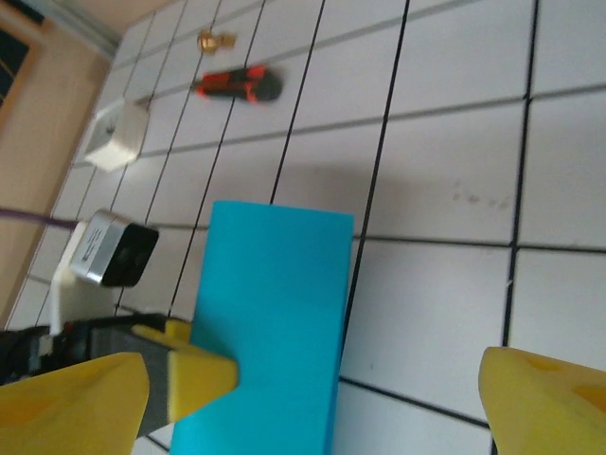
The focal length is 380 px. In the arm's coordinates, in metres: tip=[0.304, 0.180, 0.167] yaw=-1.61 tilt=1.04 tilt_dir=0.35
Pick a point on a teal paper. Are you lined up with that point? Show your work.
Teal paper: at (272, 294)
Going straight down, the gripper lands at: (462, 392)
Error right in the picture ~ -0.073 m
Error up in the picture ~ 0.051 m
Picture right, in the arm's axes = (cos(yaw), sin(yaw)) = (cos(-1.61), sin(-1.61)) = (-0.039, -0.999)
Picture up, in the arm's axes = (-sin(yaw), cos(yaw)) = (0.999, -0.039)
Move = error right * picture right + error up * picture up = -0.073 * (-0.039, -0.999) + 0.051 * (0.999, -0.039) = (0.054, 0.071) m
New position = tip + move = (0.304, 0.180) + (0.054, 0.071) = (0.358, 0.251) m
Length of the move = sqrt(0.054**2 + 0.071**2) = 0.089 m
Lined up (within 0.02 m)? 0.089 >= 0.02, so no
